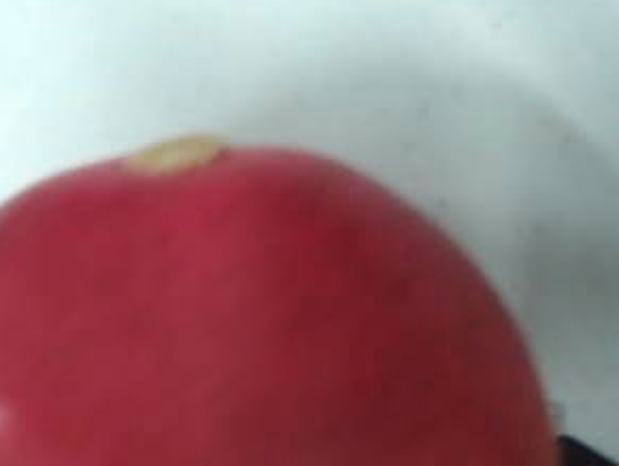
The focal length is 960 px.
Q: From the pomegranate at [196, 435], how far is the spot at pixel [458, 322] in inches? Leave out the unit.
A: 1.1
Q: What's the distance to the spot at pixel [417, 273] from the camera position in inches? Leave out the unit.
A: 3.6
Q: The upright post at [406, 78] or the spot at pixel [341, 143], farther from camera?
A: Upright post not found
